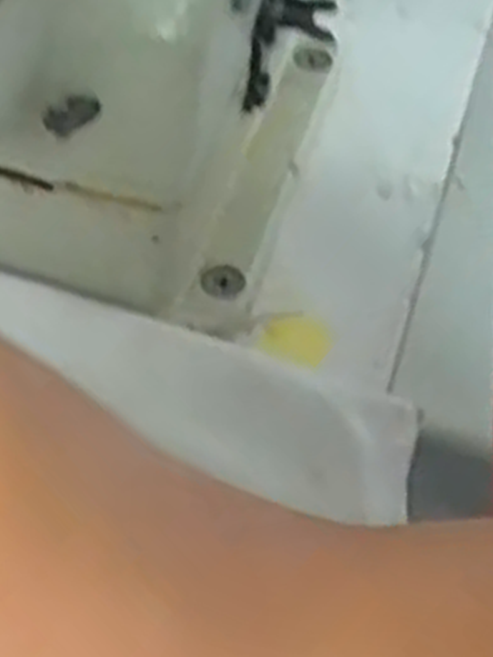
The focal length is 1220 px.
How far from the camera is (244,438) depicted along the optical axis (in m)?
0.36

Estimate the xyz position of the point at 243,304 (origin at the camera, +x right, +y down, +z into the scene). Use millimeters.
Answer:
(-1, -8, 426)

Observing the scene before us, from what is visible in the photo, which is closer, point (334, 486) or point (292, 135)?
point (334, 486)

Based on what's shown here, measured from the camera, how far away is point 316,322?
420mm

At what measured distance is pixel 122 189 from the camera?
0.36 meters

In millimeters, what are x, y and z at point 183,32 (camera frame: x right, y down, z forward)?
(-16, -76, 315)

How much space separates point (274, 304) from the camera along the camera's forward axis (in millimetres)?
426

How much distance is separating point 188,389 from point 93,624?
0.21 m

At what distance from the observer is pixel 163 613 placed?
15.7 centimetres

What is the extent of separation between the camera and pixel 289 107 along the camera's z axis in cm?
46.0

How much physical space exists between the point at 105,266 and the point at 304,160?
0.355 feet

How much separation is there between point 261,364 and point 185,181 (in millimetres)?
62

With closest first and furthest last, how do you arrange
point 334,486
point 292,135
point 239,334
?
point 334,486 → point 239,334 → point 292,135

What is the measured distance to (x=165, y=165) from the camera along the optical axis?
0.35 metres

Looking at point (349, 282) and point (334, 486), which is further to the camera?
point (349, 282)

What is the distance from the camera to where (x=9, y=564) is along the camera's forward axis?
148 millimetres

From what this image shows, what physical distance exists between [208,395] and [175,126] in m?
0.08

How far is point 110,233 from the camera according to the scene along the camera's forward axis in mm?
372

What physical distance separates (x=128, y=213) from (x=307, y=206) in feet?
0.32

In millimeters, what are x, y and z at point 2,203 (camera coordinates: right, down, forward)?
(-75, -39, 374)

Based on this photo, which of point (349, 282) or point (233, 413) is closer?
point (233, 413)

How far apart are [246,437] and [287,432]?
0.01 m

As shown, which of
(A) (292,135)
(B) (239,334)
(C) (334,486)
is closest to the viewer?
(C) (334,486)
